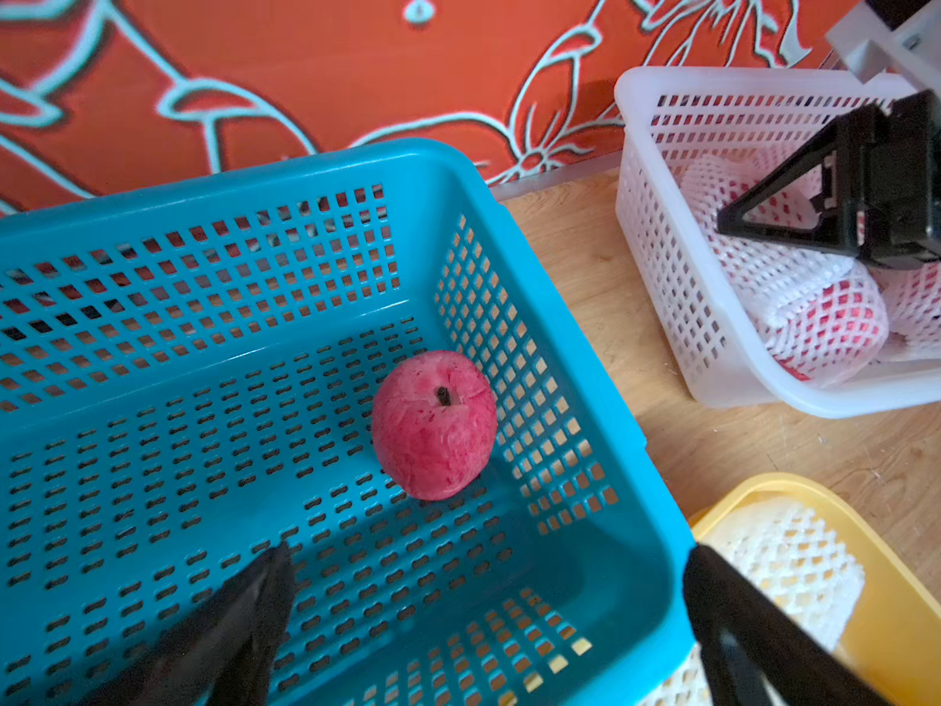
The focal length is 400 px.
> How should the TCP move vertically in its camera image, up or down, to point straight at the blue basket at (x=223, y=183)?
up
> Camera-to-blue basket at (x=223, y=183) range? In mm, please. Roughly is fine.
197
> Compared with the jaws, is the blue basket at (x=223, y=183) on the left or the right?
left
